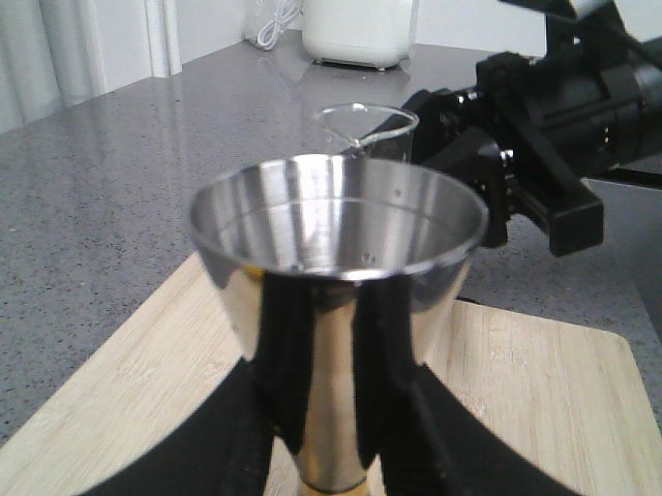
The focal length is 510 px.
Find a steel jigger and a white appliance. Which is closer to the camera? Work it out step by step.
Steel jigger: at (336, 221), depth ≈ 10.6 cm
White appliance: at (361, 31), depth ≈ 91.8 cm
Depths: 10.6 < 91.8
Answer: steel jigger
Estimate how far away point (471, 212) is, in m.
0.087
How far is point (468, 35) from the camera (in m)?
1.224
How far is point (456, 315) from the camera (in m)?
0.311
